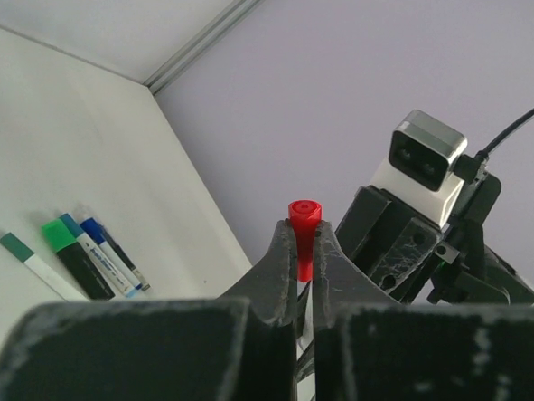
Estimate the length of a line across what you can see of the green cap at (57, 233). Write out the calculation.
Physical span ≈ 3.1 cm
Opposite edges: (51, 221), (64, 246)
Span in the image = √((64 − 51)² + (246 − 221)²) = 28 px
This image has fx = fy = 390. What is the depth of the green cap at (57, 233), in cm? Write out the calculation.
Depth = focal length × physical span ÷ span in the image = 390 × 3.1 ÷ 28 = 43.2 cm
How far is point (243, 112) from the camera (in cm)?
83.4
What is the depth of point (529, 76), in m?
0.69
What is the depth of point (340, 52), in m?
0.79
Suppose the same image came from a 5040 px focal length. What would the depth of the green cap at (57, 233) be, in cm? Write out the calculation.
Depth = focal length × physical span ÷ span in the image = 5040 × 3.1 ÷ 28 = 558.0 cm
